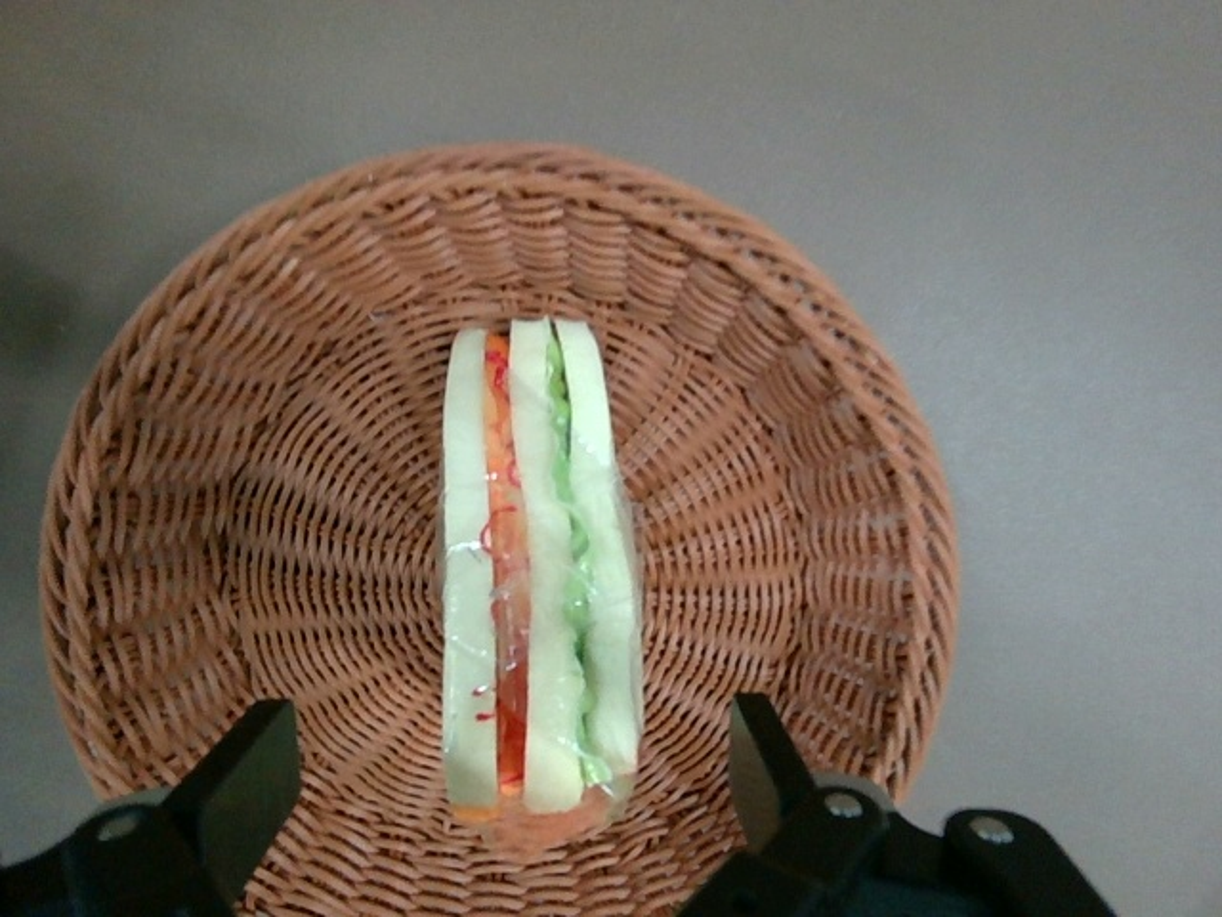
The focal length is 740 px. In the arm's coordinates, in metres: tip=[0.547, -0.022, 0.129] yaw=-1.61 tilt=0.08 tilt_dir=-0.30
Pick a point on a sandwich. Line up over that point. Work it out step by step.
Sandwich: pixel (533, 595)
Spot straight below the gripper: (563, 685)
Error right in the image ≈ -0.009 m
Error up in the image ≈ 0.017 m
Image right, in the arm's axes = (cos(yaw), sin(yaw)) = (cos(-1.61), sin(-1.61)) = (-0.039, -0.999)
Image up, in the arm's axes = (-sin(yaw), cos(yaw)) = (0.999, -0.039)
Move = error right × image right + error up × image up = -0.009 × (-0.039, -0.999) + 0.017 × (0.999, -0.039) = (0.017, 0.008) m
New position = tip + move = (0.547, -0.022) + (0.017, 0.008) = (0.564, -0.014) m
Length of the move = √(0.017² + 0.008²) = 0.019 m
Lined up already (within 0.02 m)? 0.019 < 0.02, so yes
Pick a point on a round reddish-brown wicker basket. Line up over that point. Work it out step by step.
Round reddish-brown wicker basket: pixel (210, 440)
Spot straight below the gripper: (563, 685)
Error right in the image ≈ -0.126 m
Error up in the image ≈ 0.054 m
Image right, in the arm's axes = (cos(yaw), sin(yaw)) = (cos(-1.61), sin(-1.61)) = (-0.039, -0.999)
Image up, in the arm's axes = (-sin(yaw), cos(yaw)) = (0.999, -0.039)
Move = error right × image right + error up × image up = -0.126 × (-0.039, -0.999) + 0.054 × (0.999, -0.039) = (0.059, 0.124) m
New position = tip + move = (0.547, -0.022) + (0.059, 0.124) = (0.606, 0.102) m
Length of the move = √(0.059² + 0.124²) = 0.137 m
Lined up already (within 0.02 m)? 0.137 ≥ 0.02, so no
